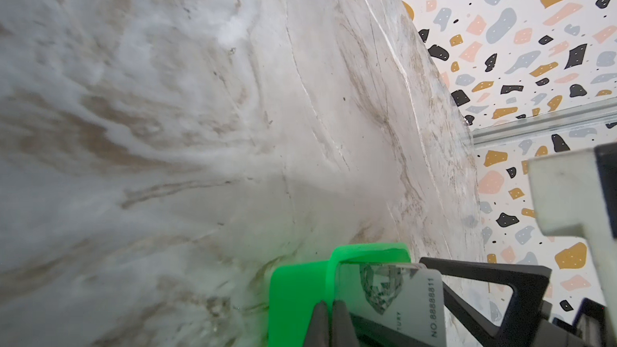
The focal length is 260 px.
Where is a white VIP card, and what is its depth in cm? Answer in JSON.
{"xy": [376, 295], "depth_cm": 11.0}
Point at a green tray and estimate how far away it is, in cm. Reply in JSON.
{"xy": [300, 283], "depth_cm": 10.9}
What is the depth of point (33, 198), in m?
0.07
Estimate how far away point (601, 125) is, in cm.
55.8
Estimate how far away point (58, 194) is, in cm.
7.7
